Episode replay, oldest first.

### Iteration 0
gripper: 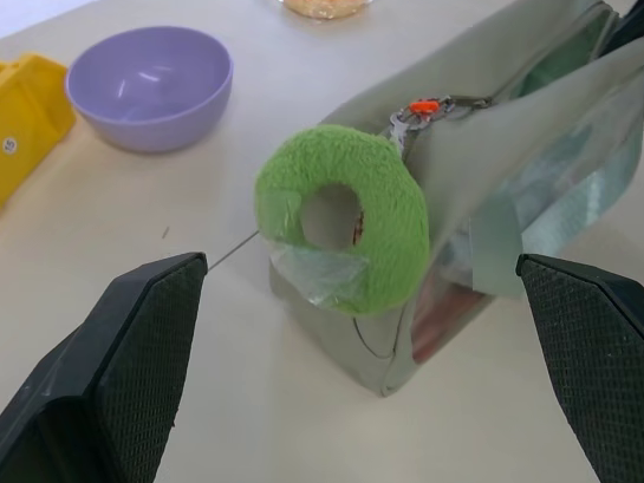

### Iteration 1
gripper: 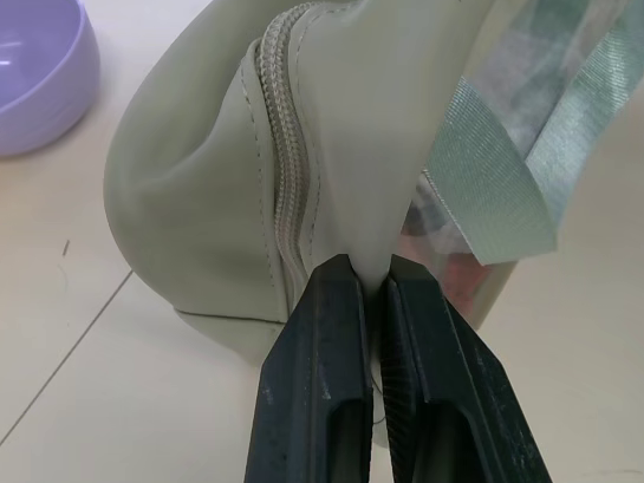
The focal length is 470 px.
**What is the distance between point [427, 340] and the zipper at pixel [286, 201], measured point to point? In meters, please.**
0.049 meters

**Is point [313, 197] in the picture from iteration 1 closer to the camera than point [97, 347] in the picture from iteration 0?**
no

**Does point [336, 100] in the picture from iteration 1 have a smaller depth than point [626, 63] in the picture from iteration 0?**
yes

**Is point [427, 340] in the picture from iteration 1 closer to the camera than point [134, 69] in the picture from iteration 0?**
yes

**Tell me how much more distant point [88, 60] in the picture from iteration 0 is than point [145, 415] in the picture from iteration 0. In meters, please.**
0.325 meters

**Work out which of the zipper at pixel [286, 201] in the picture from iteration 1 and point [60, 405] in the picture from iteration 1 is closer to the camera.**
the zipper at pixel [286, 201] in the picture from iteration 1

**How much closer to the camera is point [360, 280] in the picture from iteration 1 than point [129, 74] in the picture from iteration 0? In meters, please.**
0.341 meters

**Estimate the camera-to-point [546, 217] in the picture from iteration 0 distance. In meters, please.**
0.232 meters

